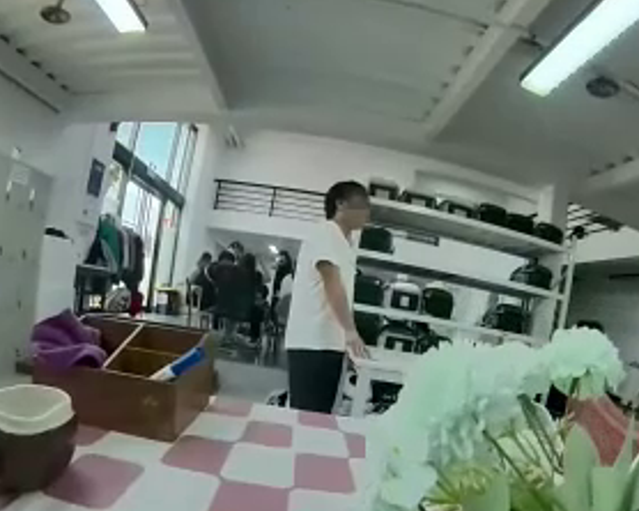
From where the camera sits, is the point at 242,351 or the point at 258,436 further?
the point at 242,351

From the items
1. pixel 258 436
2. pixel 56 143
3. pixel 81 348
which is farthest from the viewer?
pixel 56 143

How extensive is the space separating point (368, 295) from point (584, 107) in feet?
7.604

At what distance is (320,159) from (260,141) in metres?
1.101

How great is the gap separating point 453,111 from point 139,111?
9.431 feet

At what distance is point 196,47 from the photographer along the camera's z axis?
2376mm

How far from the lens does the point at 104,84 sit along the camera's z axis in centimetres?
320.4

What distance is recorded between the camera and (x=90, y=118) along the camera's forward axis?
3300 millimetres

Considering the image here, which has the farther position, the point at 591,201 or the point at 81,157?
the point at 81,157

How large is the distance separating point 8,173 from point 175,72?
1678 mm

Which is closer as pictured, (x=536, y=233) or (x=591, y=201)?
(x=536, y=233)

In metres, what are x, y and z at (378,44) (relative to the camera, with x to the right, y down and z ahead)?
(0.416, -1.543, 2.474)

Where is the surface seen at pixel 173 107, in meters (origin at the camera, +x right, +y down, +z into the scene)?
(-1.375, -1.488, 3.269)

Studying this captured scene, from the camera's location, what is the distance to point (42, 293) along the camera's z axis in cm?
268.9

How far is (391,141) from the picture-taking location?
333.4 centimetres

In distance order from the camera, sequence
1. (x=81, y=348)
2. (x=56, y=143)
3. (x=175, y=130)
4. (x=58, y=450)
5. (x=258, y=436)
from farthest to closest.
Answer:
(x=175, y=130) > (x=56, y=143) > (x=258, y=436) > (x=81, y=348) > (x=58, y=450)

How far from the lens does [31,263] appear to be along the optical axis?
2576 mm

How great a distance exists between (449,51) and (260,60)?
1432 mm

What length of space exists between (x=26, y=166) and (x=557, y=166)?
4.919 metres

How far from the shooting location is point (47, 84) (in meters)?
2.914

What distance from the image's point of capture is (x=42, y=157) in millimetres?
3102

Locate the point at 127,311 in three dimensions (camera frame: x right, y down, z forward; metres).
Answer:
(-2.691, 0.683, 4.460)

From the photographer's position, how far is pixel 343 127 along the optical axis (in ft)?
10.814
